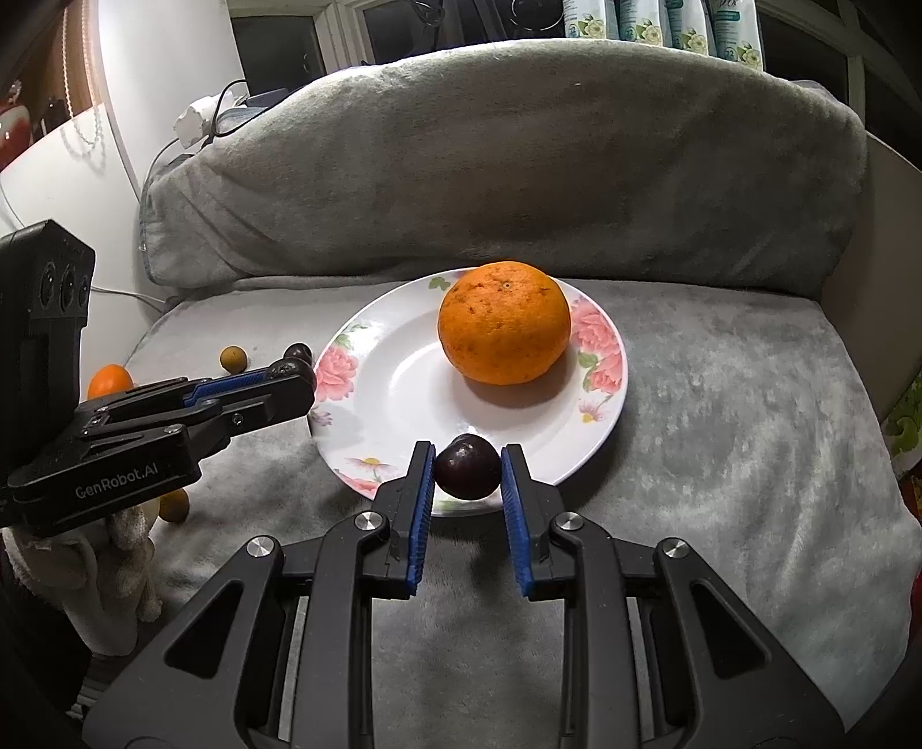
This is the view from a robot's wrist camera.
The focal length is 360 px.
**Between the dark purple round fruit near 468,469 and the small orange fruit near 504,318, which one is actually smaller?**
The dark purple round fruit

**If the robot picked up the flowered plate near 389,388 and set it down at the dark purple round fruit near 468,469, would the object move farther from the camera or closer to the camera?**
Closer

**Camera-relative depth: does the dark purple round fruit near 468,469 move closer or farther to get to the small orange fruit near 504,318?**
Farther

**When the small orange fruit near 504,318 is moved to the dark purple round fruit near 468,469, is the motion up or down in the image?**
Down

